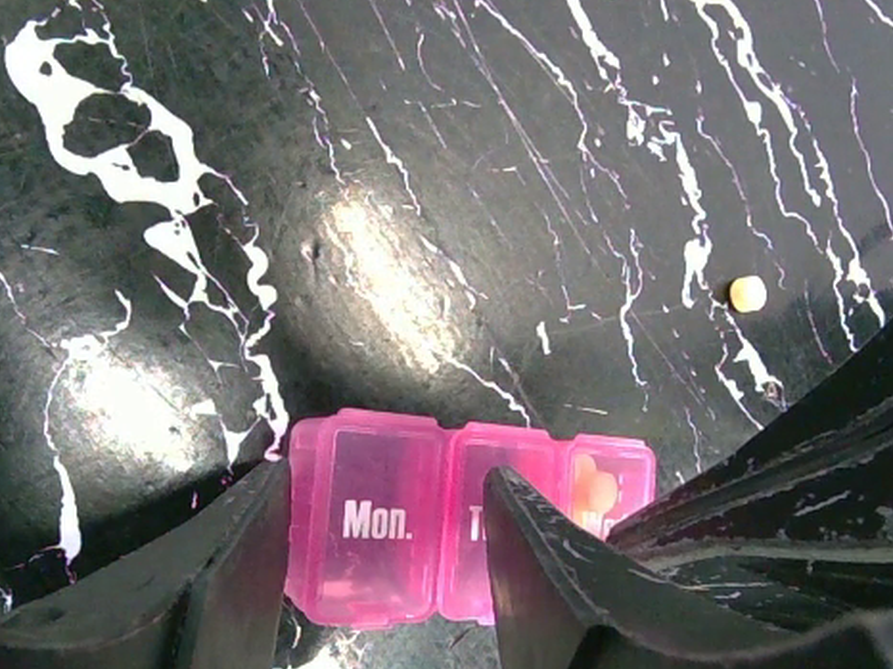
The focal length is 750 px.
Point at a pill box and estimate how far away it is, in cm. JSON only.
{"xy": [388, 485], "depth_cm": 14.1}
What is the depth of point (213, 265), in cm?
15.1
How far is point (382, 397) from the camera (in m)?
0.167
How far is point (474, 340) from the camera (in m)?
0.179
